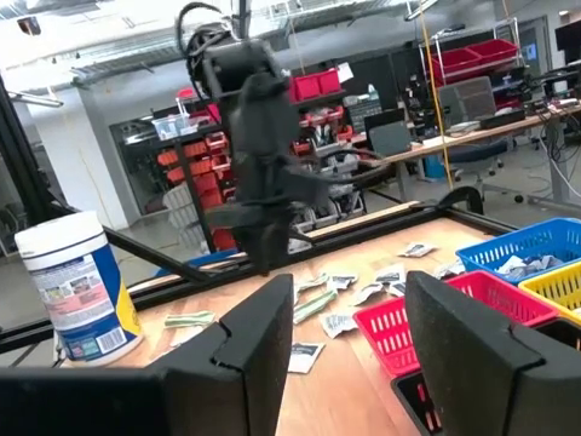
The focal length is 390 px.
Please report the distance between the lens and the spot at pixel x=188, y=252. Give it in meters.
It's about 2.93 m away.
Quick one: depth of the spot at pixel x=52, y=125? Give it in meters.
Estimated at 5.02 m.
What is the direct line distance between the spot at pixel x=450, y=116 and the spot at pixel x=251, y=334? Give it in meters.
About 3.86 m, straight-line.
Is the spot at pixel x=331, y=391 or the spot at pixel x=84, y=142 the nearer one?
The spot at pixel x=331, y=391, I think.
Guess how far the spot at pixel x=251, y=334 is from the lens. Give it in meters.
0.07 m.
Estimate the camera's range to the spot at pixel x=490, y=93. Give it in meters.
Somewhere near 3.41 m.
